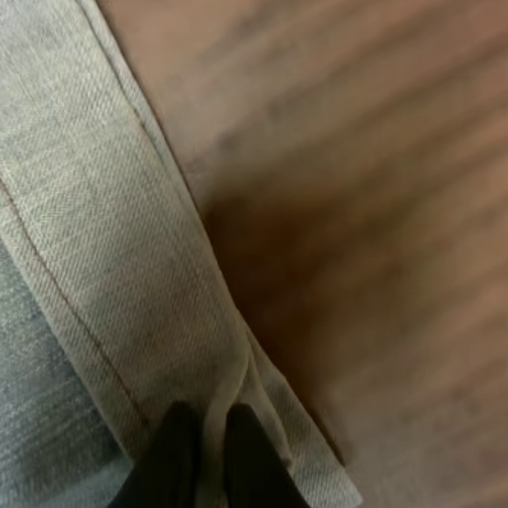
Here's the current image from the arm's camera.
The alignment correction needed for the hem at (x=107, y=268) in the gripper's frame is 2.2 centimeters to the left and 2.3 centimeters up.
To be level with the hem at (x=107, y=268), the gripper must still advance 2.3 centimeters.
